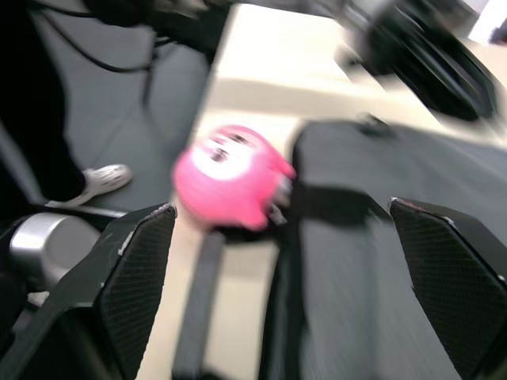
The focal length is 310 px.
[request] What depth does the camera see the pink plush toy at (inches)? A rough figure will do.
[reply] 8 inches
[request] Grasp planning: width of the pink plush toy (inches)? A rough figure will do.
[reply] 3 inches
